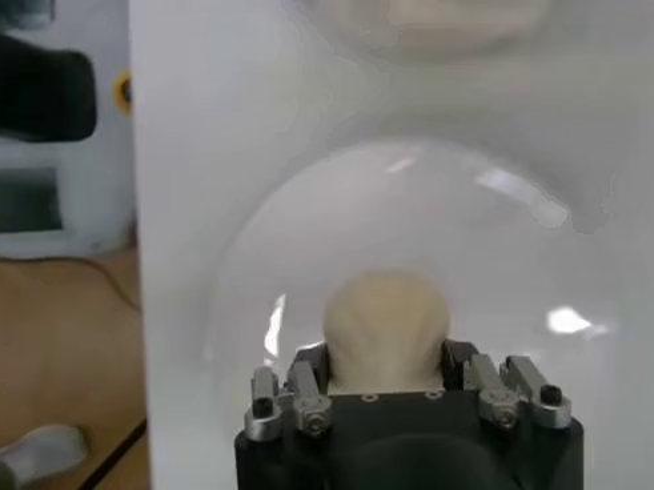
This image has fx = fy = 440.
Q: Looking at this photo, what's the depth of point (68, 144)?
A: Roughly 845mm.
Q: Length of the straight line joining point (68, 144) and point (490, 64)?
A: About 780mm.
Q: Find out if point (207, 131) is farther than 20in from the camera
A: no
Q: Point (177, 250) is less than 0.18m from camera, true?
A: no
